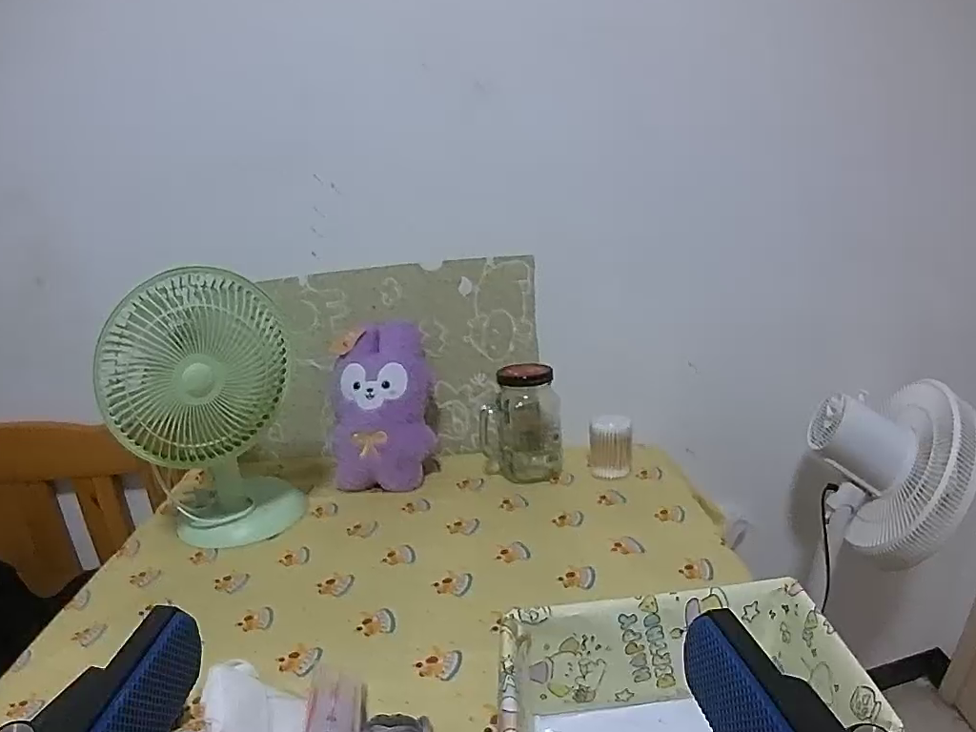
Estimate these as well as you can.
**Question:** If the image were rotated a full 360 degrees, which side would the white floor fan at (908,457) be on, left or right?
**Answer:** right

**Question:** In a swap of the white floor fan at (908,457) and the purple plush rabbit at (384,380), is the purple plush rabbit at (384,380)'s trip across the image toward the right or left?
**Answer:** right

